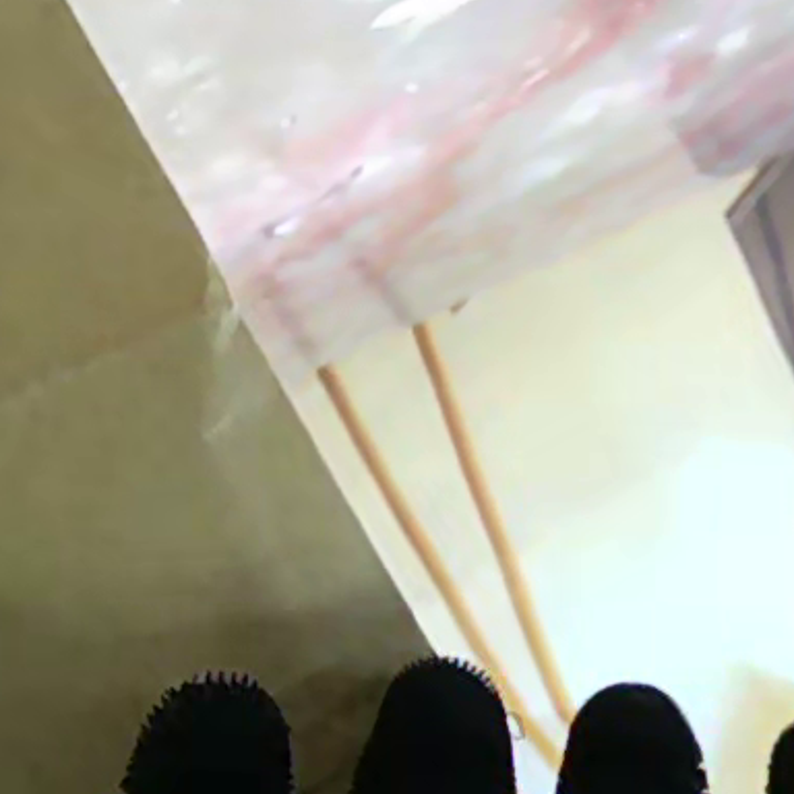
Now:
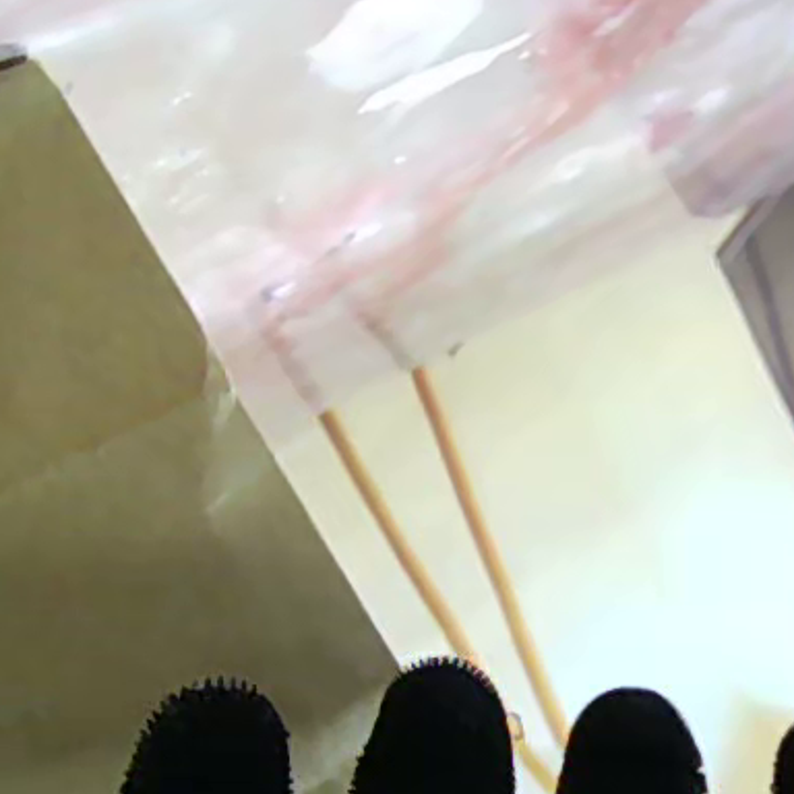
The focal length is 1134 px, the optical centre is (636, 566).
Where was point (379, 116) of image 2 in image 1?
[392, 34]
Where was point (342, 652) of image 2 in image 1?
[349, 598]
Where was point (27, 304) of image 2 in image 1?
[11, 204]
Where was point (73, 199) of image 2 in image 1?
[62, 91]
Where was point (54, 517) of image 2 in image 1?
[39, 439]
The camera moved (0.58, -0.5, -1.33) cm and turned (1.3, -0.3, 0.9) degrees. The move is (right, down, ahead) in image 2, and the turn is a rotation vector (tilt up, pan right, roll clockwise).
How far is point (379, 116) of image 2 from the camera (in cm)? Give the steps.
In image 1: (392, 34)
Lens distortion: small
Without the rotation = (392, 34) rotated by (-1.3, 0.3, -0.9) degrees = (393, 69)
Disparity in y = 69 - 116 = -47 px
Pixels from centre = 69 - 566 = -497 px
Depth = (focal length * move down - pixels from centre * move ahead) / disparity = (1134 * (-0.5) - (-497) * (-1.33)) / (-47) = (-567 - 661.01) / (-47) = -1228.01 / (-47) = 26.1 cm
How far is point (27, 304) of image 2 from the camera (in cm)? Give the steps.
In image 1: (11, 204)
Lens distortion: small
Without the rotation = (11, 204) rotated by (-1.3, 0.3, -0.9) degrees = (18, 243)
Disparity in y = 243 - 304 = -61 px
Pixels from centre = 243 - 566 = -323 px
Depth = (focal length * move down - pixels from centre * move ahead) / disparity = (1134 * (-0.5) - (-323) * (-1.33)) / (-61) = (-567 - 429.59) / (-61) = -996.59 / (-61) = 16.3 cm
